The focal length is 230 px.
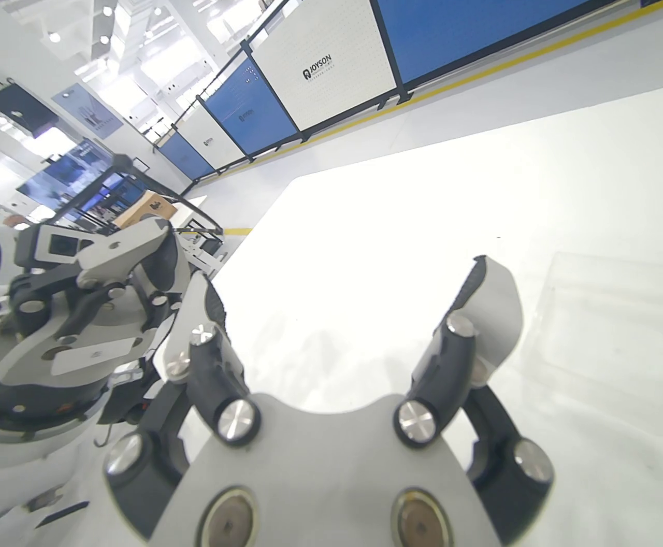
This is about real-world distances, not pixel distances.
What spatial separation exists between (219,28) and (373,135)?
4.194 meters

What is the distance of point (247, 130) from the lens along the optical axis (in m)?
3.178

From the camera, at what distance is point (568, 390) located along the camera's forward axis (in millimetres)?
167

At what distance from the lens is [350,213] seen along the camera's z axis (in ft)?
1.419

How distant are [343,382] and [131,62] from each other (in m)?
6.117

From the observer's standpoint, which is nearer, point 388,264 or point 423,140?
point 388,264

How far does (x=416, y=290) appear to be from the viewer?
0.276 metres

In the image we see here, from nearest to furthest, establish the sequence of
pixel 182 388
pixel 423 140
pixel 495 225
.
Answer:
pixel 182 388, pixel 495 225, pixel 423 140

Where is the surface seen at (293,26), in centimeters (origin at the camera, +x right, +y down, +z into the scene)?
(-48.4, -200.2, 200.8)

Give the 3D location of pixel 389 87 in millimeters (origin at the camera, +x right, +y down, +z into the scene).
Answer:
(376, -1580, 2153)

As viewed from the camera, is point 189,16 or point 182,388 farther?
point 189,16

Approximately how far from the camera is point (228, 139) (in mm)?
3439

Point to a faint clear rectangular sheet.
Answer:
(595, 310)

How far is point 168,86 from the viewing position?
4.082m

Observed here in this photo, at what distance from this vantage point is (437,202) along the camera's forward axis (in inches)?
13.30

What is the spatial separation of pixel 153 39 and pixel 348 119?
4.224 metres

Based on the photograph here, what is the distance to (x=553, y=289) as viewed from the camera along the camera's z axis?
207 millimetres

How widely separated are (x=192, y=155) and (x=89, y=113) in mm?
1350
